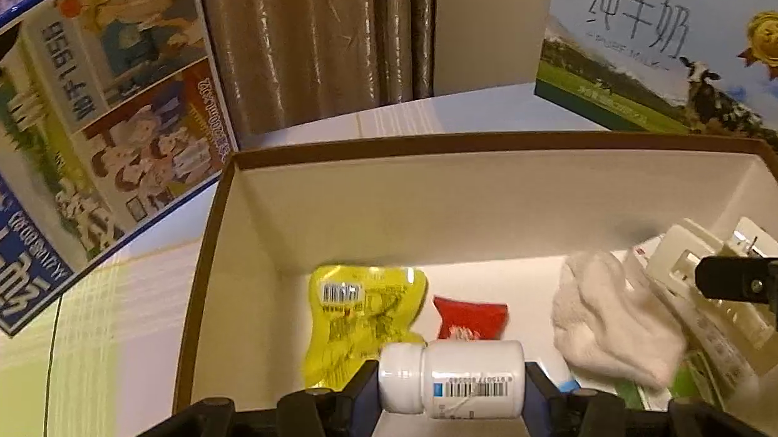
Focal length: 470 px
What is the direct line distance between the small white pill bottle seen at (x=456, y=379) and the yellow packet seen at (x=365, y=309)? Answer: approximately 0.167m
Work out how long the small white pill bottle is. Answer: approximately 0.044m
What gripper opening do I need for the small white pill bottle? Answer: approximately 0.025m
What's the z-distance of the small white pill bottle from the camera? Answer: approximately 0.137m
